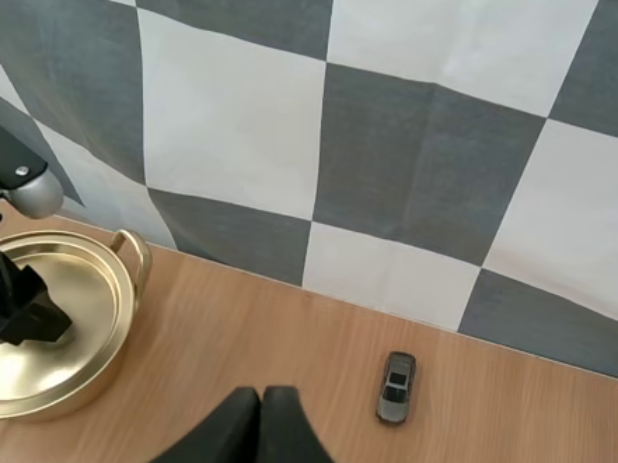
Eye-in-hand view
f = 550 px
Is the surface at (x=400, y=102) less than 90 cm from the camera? Yes.
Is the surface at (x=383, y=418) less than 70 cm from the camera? Yes.
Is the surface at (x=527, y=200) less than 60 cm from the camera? Yes.
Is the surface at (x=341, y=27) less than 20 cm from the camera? No.
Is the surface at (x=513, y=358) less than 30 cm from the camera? No.
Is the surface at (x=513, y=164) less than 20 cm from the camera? No.
